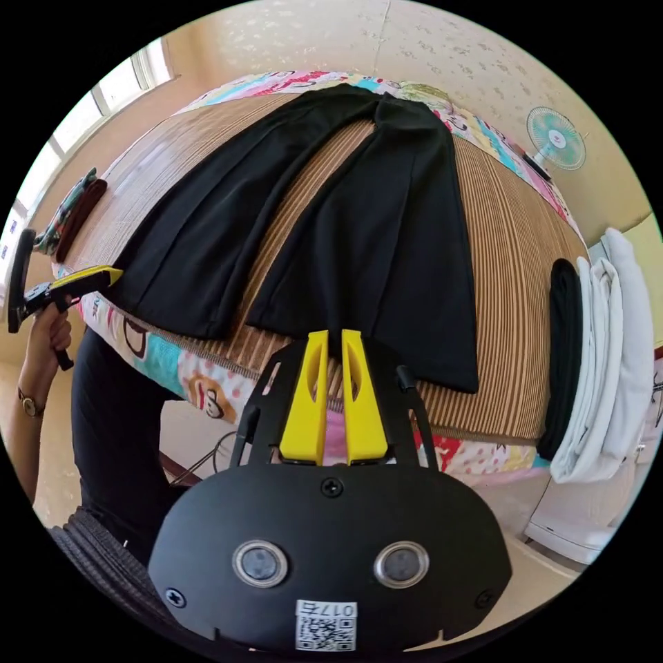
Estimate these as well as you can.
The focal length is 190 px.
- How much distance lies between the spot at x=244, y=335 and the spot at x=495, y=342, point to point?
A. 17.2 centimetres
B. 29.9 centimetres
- B
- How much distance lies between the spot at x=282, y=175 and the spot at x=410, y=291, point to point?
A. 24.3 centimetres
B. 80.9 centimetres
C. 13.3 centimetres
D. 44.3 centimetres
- A
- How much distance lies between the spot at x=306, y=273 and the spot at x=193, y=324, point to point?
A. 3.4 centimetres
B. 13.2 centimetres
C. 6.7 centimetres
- B
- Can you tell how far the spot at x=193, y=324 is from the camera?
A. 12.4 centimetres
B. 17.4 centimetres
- B
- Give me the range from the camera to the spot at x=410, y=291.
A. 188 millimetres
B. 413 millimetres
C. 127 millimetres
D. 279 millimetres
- A
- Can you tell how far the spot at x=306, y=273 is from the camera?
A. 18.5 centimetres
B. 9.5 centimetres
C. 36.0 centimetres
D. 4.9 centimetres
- A
